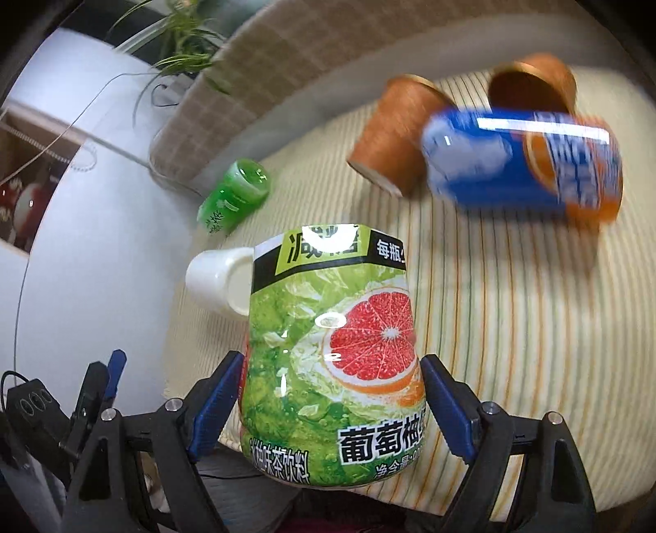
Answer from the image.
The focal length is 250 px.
What depth would a depth sensor at the camera report for the striped mat located at <511, 328>? Answer not visible if you can't see it. Around 11.9cm.
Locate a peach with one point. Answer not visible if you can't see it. not visible
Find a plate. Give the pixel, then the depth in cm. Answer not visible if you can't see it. not visible
Can you tell how far pixel <255, 165> is from the camera? Maybe 32.7cm.
